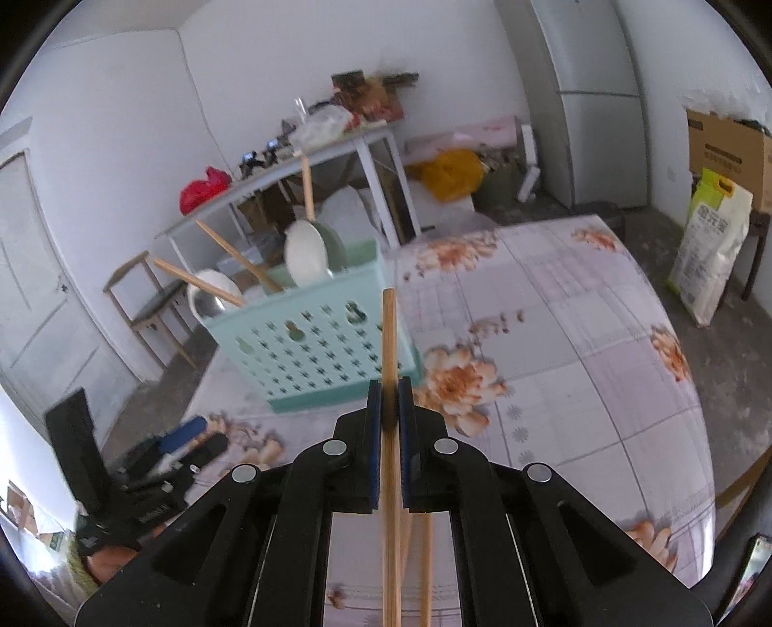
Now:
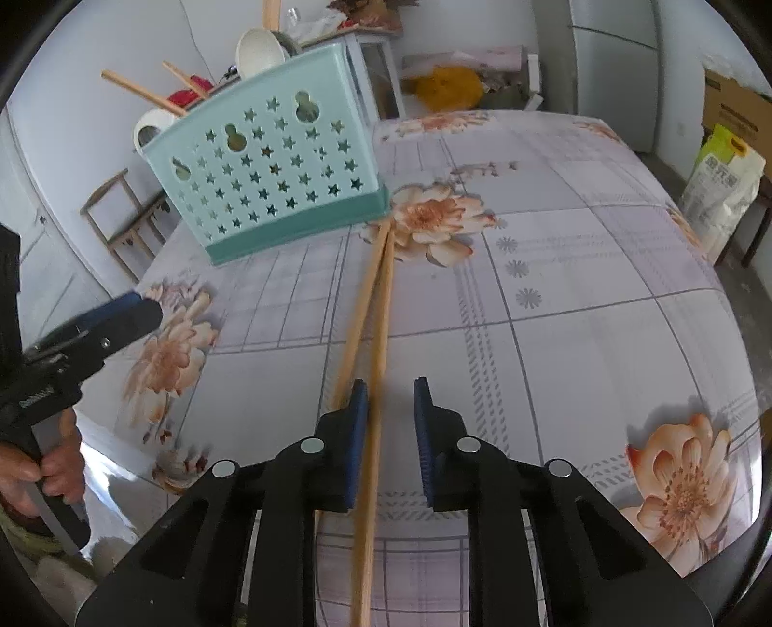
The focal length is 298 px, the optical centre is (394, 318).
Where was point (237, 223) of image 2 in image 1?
[297, 388]
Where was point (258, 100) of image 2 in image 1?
[313, 304]
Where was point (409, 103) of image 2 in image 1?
[416, 194]
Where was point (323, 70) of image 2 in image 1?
[367, 285]
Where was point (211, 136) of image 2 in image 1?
[272, 327]
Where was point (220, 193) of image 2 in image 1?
[281, 367]
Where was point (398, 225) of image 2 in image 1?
[431, 395]
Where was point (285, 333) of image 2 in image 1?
hidden
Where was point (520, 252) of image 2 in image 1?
[523, 419]
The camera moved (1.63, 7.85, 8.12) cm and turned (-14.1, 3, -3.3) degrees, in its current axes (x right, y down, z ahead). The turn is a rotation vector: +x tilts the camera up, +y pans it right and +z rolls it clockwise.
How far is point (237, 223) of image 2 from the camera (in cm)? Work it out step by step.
Match in image 1: (297, 388)
Lens distortion: too large to triangulate
Estimated depth ~ 23.1 cm
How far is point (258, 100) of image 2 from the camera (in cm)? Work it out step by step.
Match in image 1: (313, 304)
Lens distortion: too large to triangulate
Estimated depth ~ 15.0 cm
